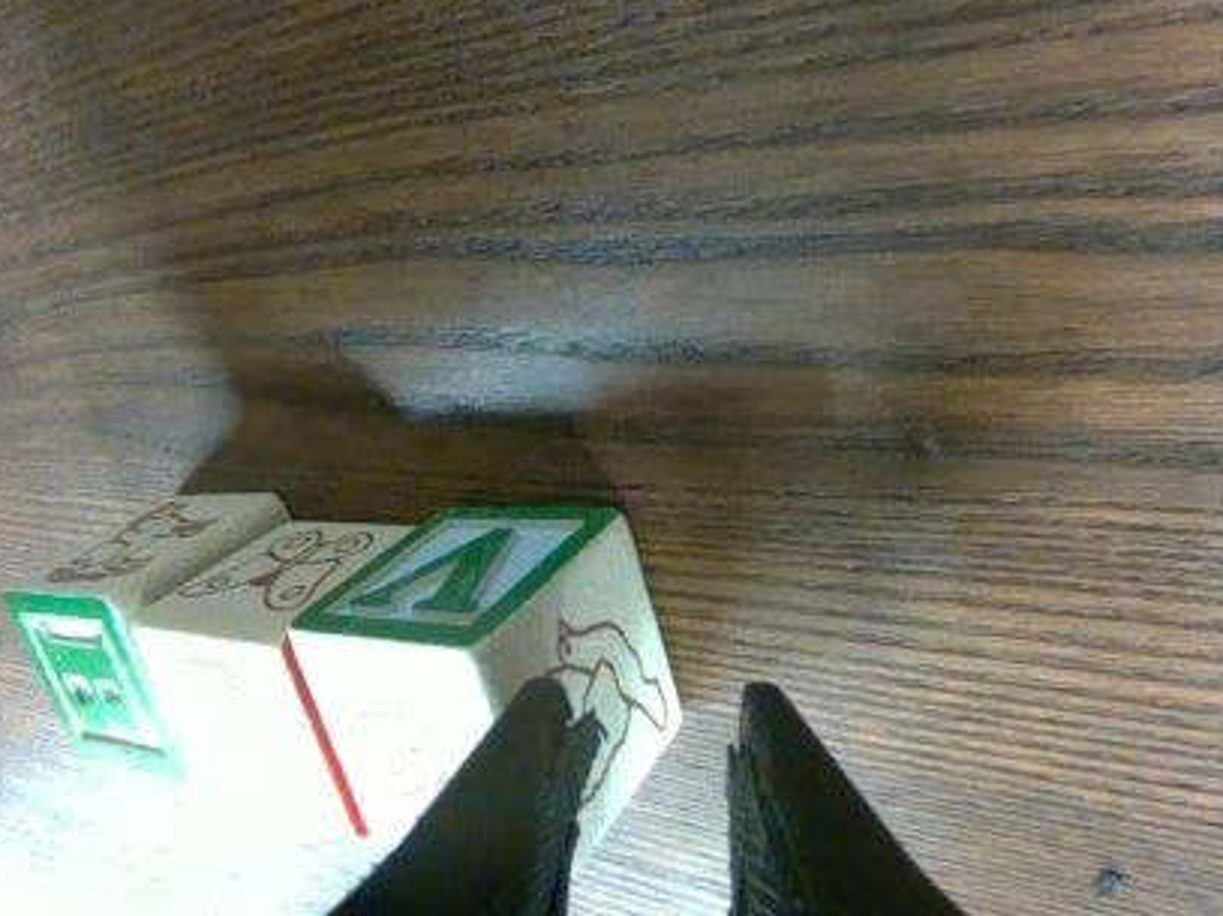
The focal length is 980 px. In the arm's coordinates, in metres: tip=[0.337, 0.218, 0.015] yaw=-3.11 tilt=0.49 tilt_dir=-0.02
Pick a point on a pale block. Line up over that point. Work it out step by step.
Pale block: pixel (76, 614)
Where the gripper would land: (742, 600)
Offset right in the image ≈ -0.083 m
Offset up in the image ≈ -0.012 m
Image right, in the arm's axes = (cos(yaw), sin(yaw)) = (cos(-3.11), sin(-3.11)) = (-1.000, -0.032)
Image up, in the arm's axes = (-sin(yaw), cos(yaw)) = (0.032, -1.000)
Move = offset right * image right + offset up * image up = -0.083 * (-1.000, -0.032) + (-0.012) * (0.032, -1.000) = (0.083, 0.015) m
New position = tip + move = (0.337, 0.218) + (0.083, 0.015) = (0.420, 0.233) m
Length of the move = sqrt(0.083^2 + 0.015^2) = 0.084 m
Lined up before the move (within 0.02 m)? 0.084 >= 0.02, so no
